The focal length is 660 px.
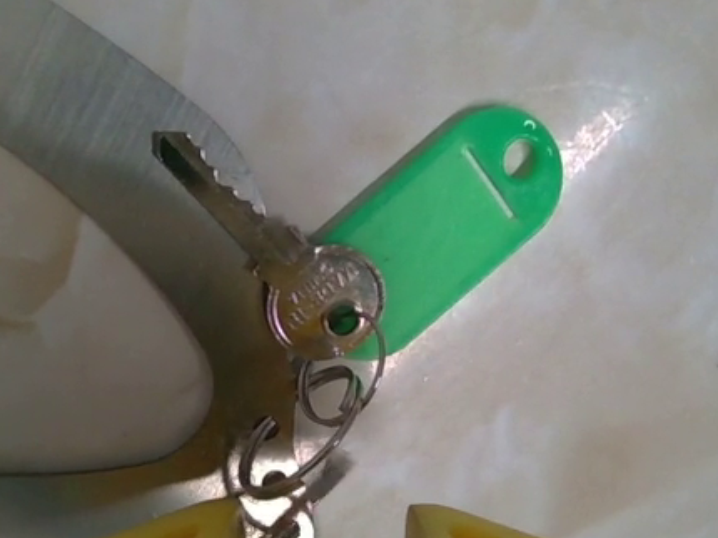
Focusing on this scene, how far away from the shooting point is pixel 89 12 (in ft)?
0.28

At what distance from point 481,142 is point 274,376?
4.9 cm

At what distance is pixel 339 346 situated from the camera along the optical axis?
0.10 meters

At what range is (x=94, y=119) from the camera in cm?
8.7

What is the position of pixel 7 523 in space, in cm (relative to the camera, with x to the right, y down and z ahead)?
(-5.4, 3.9, 9.6)

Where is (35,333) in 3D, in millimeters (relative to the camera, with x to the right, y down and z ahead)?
(-47, 9, 91)

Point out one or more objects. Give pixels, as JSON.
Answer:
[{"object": "small rings", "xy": [291, 508]}, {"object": "keyring", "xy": [329, 281]}]

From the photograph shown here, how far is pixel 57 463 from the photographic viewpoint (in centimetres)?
9.7

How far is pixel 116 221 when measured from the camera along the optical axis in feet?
0.30

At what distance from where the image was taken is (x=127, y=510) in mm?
102

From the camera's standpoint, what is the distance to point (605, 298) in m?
0.12

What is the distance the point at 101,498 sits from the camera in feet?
0.33

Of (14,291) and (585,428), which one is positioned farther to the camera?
(585,428)

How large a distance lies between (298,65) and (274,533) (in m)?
0.08

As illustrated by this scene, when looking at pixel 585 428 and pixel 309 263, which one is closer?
pixel 309 263

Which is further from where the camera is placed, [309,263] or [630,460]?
[630,460]

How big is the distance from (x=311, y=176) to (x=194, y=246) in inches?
0.79

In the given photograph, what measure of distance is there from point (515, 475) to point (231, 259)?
0.222 feet
